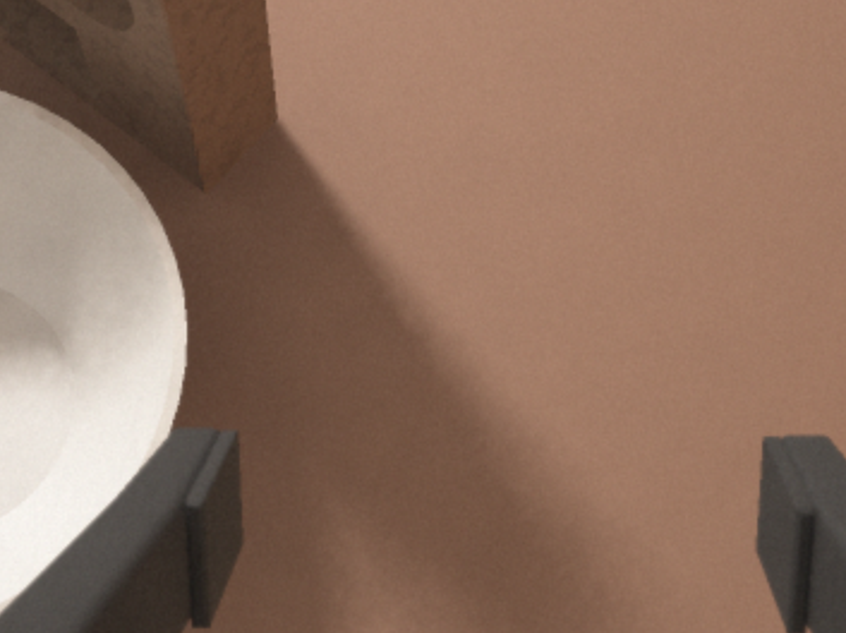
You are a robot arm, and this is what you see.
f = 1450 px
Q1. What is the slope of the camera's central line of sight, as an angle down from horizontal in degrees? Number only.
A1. 71

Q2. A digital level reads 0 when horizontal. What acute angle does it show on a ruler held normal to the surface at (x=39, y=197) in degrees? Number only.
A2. 33

